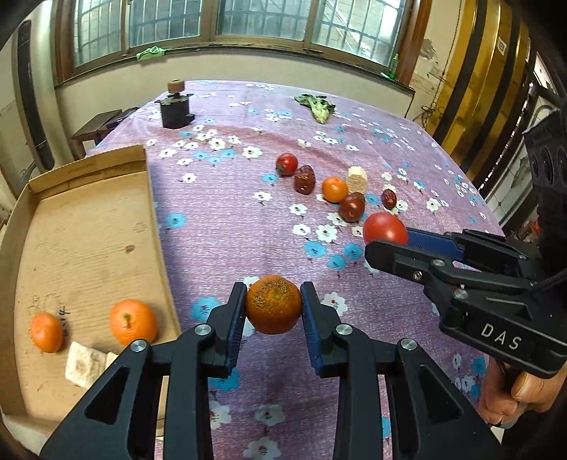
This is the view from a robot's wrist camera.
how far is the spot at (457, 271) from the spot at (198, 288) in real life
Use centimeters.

17.9 cm

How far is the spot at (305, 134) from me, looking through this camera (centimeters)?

37.8 cm

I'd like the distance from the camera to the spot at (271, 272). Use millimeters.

191 mm

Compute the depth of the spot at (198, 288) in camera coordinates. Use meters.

0.171 m

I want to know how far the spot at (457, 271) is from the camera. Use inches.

2.8 in

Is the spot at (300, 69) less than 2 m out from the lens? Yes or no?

Yes

